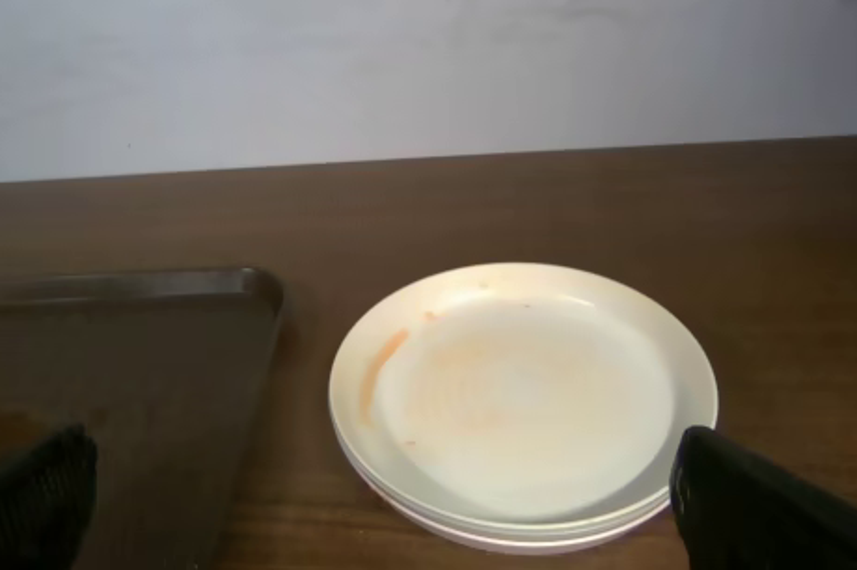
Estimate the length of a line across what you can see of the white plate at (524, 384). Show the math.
Actual size ≈ 18.6 cm
Edge pixels: (330, 396), (716, 396)
Size in pixels = 716 - 330 = 386 px
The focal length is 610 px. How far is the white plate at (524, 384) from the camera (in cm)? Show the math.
Distance from the camera = focal length · actual size / size in pixels = 610 · 18.6 / 386 = 29.4 cm
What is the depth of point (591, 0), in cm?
53.2
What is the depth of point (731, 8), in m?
0.524
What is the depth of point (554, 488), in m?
0.269
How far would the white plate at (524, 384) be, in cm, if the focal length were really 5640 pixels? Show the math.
Distance from the camera = focal length · actual size / size in pixels = 5640 · 18.6 / 386 = 271.8 cm
